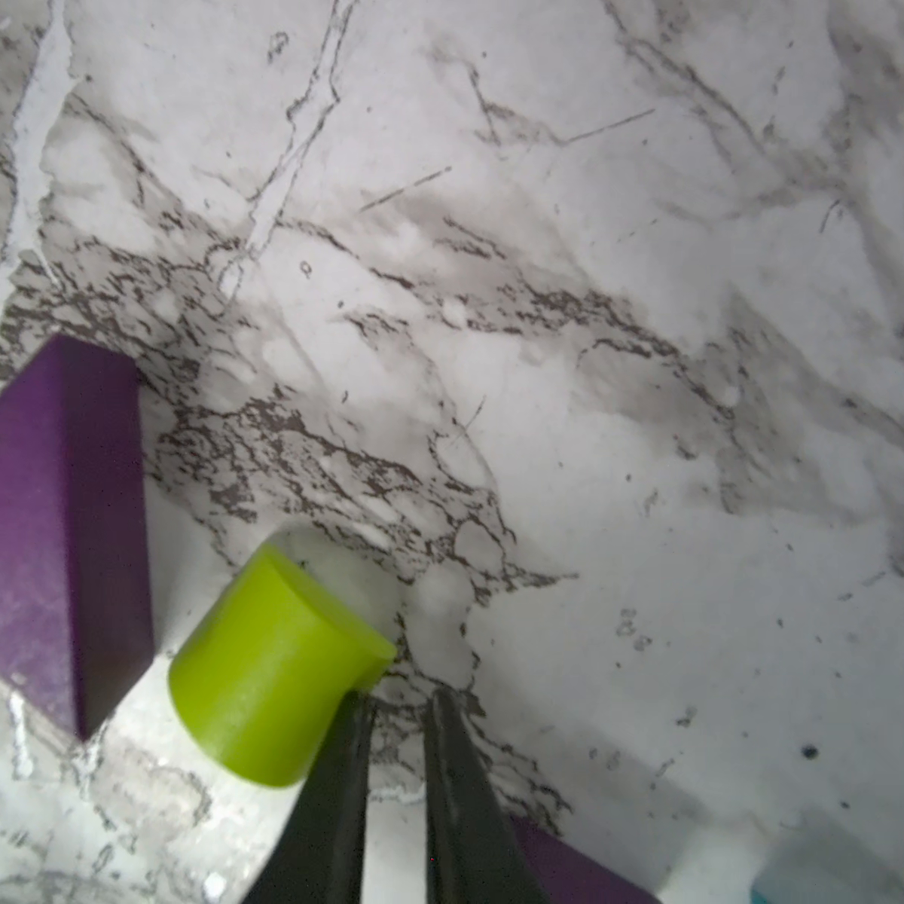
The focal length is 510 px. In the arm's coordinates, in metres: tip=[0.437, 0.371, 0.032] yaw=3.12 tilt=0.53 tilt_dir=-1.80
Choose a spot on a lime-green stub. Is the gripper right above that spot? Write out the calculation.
Lime-green stub: at (273, 673)
Where the gripper would land: (398, 700)
Offset right in the image ~ -0.024 m
Offset up in the image ~ 0.011 m
Image right, in the arm's axes = (cos(yaw), sin(yaw)) = (cos(3.12), sin(3.12)) = (-1.000, 0.022)
Image up, in the arm's axes = (-sin(yaw), cos(yaw)) = (-0.022, -1.000)
Move = offset right * image right + offset up * image up = -0.024 * (-1.000, 0.022) + 0.011 * (-0.022, -1.000) = (0.024, -0.012) m
Goal = tip + move = (0.437, 0.371) + (0.024, -0.012) = (0.461, 0.359) m
Distance to move = sqrt(0.024**2 + (-0.012)**2) = 0.027 m
Lined up (within 0.02 m)? 0.027 >= 0.02, so no
